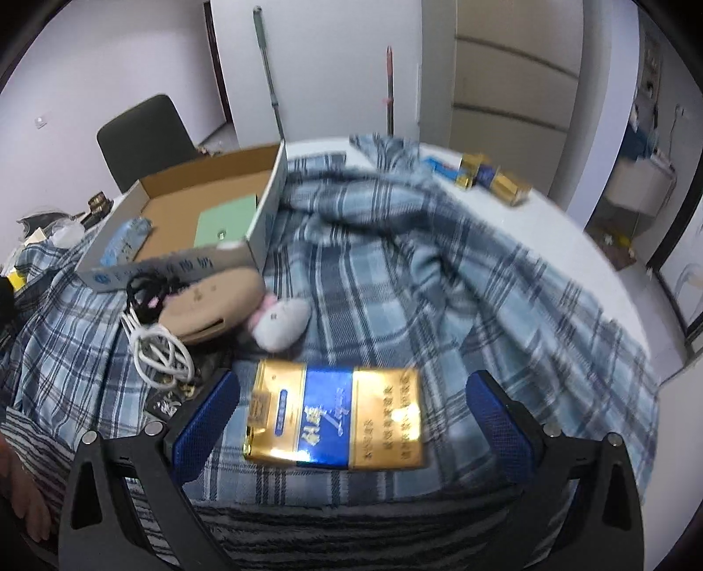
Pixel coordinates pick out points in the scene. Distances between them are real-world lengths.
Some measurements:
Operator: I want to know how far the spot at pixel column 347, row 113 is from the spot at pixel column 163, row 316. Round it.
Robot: 134 cm
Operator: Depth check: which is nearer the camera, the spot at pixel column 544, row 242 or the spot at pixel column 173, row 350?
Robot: the spot at pixel column 173, row 350
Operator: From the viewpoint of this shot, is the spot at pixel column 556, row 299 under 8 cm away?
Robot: no
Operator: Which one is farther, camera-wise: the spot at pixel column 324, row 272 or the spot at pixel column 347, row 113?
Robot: the spot at pixel column 347, row 113
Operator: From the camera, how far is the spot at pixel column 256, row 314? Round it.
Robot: 16 cm
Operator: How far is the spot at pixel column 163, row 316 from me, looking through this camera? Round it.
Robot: 15 cm
